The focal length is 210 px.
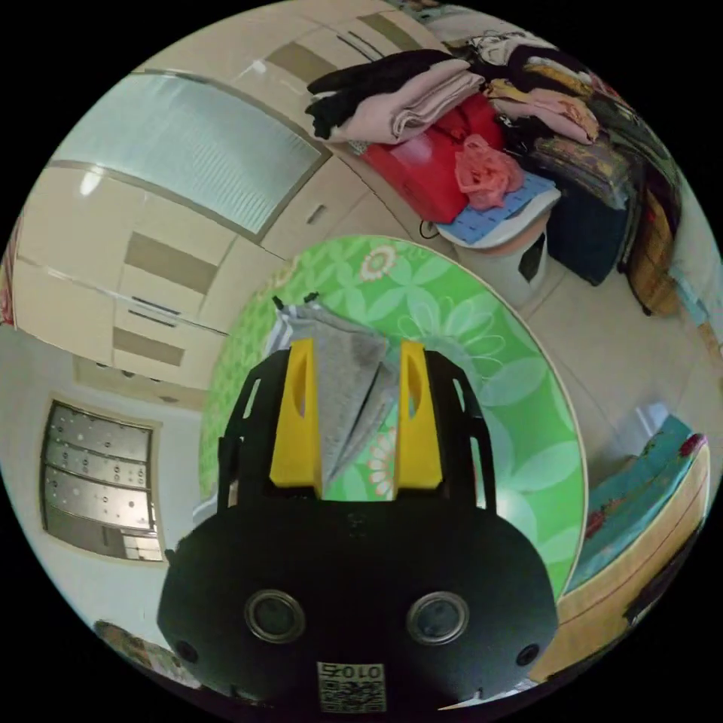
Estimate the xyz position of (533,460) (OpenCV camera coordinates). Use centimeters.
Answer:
(13.7, 7.3, 12.6)

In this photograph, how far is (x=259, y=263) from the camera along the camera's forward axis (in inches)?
28.66

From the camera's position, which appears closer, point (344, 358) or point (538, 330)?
point (344, 358)

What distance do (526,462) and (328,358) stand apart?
0.856 ft

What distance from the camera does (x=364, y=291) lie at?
0.955 feet

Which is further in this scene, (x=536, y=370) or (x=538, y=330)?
(x=538, y=330)

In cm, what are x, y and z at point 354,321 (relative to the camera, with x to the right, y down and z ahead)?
(-1.1, -6.7, 29.0)

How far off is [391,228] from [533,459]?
3.163ft

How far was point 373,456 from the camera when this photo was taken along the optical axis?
0.731 feet

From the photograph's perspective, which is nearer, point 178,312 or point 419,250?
point 419,250

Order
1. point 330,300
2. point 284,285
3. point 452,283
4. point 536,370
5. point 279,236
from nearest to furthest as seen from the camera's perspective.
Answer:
point 536,370, point 452,283, point 330,300, point 284,285, point 279,236

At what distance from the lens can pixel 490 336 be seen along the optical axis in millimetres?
170

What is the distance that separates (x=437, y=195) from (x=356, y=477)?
718 mm

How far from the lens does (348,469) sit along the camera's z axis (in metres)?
0.238

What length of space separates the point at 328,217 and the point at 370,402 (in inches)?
30.81

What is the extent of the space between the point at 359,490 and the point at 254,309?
1.930 feet

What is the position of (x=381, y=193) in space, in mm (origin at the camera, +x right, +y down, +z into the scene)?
(78, -698, 670)

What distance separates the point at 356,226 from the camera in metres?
0.752

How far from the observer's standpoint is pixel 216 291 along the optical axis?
72.4 cm

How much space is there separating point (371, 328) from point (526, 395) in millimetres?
189

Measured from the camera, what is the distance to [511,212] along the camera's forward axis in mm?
403

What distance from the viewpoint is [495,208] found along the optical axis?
431 millimetres

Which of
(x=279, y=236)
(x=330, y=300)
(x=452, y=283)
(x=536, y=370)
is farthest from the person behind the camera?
(x=279, y=236)
